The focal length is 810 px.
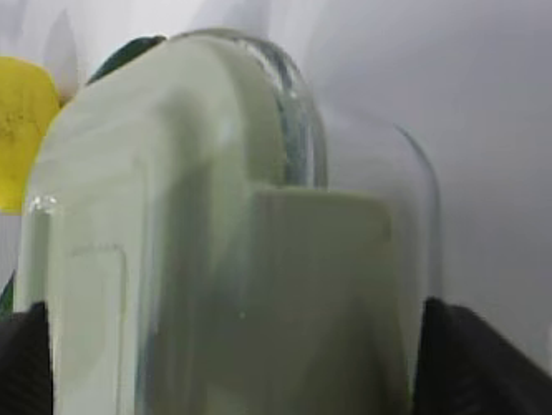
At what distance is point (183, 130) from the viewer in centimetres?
12.7

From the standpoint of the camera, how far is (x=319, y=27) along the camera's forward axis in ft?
0.65

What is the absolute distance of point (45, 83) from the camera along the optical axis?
335 mm

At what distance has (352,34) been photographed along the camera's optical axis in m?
0.19

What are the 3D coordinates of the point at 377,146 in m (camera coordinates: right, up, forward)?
(0.022, 0.013, 0.177)

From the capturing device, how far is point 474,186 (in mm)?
154

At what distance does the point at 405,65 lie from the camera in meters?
0.17

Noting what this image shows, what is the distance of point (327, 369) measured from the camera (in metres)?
0.12

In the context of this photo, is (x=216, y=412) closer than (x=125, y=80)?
Yes

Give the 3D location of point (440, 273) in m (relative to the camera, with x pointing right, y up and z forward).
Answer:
(0.031, -0.013, 0.159)

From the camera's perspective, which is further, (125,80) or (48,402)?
(125,80)

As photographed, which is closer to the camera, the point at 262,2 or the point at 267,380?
the point at 267,380

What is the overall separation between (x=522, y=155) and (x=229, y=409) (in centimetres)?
7.0

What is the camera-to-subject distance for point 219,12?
9.49 inches

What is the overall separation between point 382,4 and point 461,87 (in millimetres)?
33

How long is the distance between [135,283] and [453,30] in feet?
0.27

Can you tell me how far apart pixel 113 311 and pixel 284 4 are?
0.356ft

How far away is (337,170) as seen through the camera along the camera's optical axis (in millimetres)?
187

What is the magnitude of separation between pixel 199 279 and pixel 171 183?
16 millimetres

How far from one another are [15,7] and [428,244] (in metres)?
0.34

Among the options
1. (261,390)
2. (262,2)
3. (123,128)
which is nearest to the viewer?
(261,390)

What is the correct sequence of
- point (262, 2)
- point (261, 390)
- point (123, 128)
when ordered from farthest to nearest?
point (262, 2), point (123, 128), point (261, 390)

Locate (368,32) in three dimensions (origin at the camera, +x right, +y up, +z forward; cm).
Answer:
(2.1, 3.9, 18.3)
